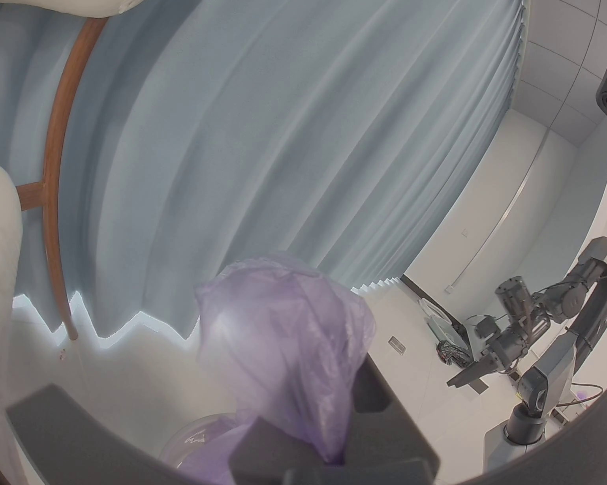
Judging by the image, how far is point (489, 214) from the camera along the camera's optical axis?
1748mm

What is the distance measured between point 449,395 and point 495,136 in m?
2.751

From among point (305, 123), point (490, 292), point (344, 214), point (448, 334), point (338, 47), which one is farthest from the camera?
point (490, 292)

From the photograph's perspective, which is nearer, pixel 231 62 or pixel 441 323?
pixel 231 62

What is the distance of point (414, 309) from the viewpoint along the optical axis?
1.731m

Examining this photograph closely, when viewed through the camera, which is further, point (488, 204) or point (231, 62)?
point (488, 204)

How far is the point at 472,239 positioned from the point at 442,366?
1.555m

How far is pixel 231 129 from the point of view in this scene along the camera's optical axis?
312 mm

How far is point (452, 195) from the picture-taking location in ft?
5.323

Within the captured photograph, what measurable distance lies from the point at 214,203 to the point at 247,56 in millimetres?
265

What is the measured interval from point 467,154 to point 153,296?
77.78 inches

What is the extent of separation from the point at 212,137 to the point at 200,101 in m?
0.066

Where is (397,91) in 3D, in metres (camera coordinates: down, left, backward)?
(-0.468, -0.281, -0.489)

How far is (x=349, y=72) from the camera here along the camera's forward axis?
1.189 feet

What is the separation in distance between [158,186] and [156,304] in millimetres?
321

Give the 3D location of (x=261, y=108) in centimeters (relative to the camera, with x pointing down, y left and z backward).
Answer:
(-22.0, 7.5, -29.7)

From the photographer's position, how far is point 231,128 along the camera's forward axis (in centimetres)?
31.2

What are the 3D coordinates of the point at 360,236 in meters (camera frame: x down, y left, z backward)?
(-0.023, -0.238, -0.827)

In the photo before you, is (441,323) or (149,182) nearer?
(149,182)

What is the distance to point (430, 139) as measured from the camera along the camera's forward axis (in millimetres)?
691

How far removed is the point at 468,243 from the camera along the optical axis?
6.254 ft

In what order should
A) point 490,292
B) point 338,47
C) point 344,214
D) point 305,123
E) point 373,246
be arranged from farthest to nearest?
point 490,292
point 373,246
point 344,214
point 305,123
point 338,47

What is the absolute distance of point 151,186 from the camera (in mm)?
299
